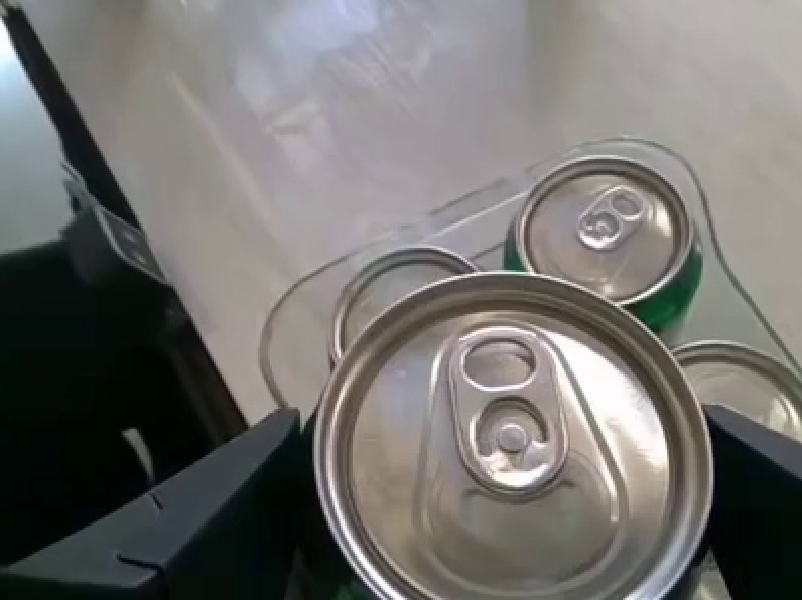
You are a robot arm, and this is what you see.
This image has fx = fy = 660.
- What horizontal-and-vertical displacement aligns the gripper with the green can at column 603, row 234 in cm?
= right by 4.2, then up by 1.0
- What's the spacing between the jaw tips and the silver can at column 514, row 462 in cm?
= 2.2
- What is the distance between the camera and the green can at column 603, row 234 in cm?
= 20.9
